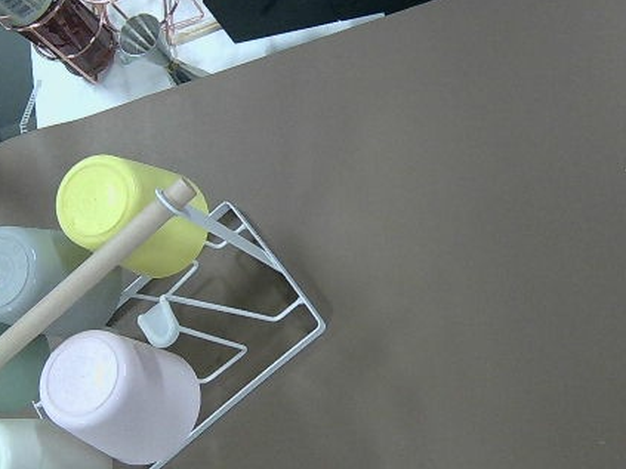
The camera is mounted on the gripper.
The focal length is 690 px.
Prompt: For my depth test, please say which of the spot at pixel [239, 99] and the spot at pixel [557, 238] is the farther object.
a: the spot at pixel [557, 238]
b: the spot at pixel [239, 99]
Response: b

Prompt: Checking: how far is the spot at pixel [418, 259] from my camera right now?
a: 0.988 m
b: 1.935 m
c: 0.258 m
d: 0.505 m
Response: d

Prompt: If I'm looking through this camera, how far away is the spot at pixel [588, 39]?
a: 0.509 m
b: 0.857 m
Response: a

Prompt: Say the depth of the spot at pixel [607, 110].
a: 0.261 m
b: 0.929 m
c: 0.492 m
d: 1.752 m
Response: c

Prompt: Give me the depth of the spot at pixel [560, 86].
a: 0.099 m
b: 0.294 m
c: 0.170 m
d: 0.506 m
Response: d

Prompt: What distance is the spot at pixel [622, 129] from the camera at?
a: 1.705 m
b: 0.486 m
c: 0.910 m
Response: b

